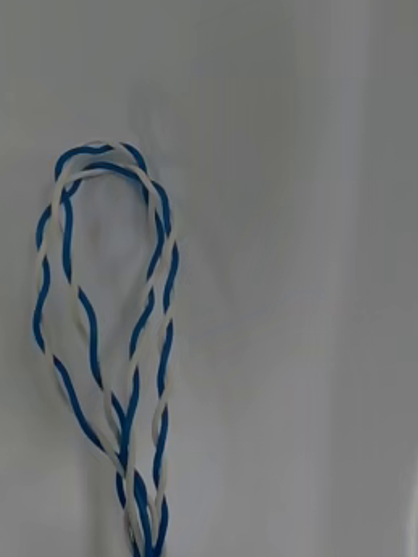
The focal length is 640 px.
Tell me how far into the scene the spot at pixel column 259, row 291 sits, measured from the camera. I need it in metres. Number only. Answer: 0.12
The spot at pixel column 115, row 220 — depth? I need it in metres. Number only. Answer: 0.11
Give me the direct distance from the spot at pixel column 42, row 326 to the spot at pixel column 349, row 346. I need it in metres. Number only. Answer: 0.06
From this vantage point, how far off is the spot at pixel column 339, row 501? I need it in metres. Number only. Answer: 0.14
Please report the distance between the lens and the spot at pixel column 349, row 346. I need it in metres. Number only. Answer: 0.13
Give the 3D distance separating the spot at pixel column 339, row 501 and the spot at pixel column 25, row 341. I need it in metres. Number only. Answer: 0.07
